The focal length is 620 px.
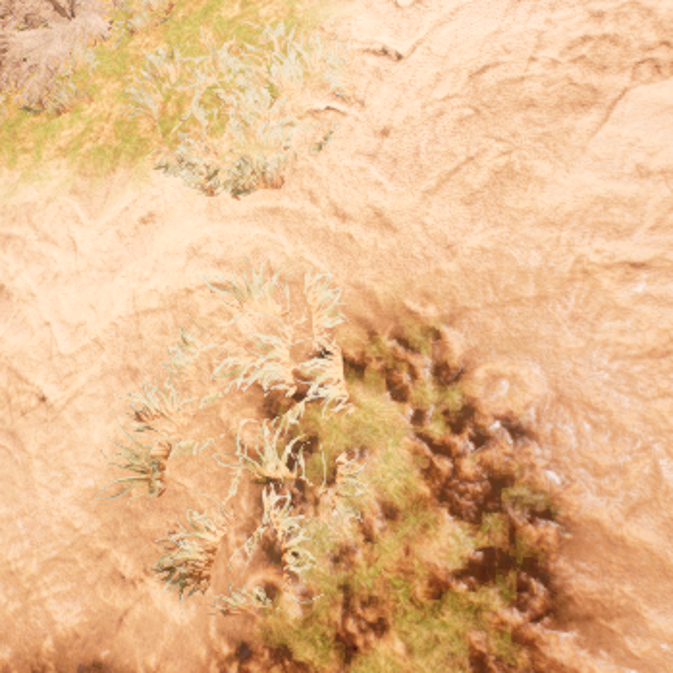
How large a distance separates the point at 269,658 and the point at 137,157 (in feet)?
6.71

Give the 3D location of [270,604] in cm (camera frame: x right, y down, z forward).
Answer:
(-21, 81, 193)

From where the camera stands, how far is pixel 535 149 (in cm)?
213

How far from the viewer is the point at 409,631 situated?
6.19 feet

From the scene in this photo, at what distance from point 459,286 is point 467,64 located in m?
0.84

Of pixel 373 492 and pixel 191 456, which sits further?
pixel 191 456

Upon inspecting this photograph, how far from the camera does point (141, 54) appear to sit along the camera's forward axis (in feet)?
9.17

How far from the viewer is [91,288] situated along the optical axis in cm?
257

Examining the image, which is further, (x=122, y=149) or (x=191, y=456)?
(x=122, y=149)

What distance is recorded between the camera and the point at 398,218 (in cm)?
220

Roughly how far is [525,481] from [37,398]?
1914 mm

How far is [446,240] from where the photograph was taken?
2152 millimetres

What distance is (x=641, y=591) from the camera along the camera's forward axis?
70.0 inches

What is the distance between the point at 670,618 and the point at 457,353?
33.1 inches

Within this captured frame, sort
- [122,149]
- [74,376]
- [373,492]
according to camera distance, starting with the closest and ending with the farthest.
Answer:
[373,492], [74,376], [122,149]

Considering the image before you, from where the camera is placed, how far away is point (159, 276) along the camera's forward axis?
97.1 inches

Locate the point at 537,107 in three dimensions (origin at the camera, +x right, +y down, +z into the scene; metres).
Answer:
(0.66, -0.78, 2.16)

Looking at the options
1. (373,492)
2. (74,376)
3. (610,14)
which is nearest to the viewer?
(373,492)

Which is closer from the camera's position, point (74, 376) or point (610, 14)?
point (610, 14)

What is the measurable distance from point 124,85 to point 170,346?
4.41ft

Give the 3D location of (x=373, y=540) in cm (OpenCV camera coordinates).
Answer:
(10, 62, 199)

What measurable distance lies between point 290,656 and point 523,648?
26.7 inches

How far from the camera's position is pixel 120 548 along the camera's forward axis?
2.23m
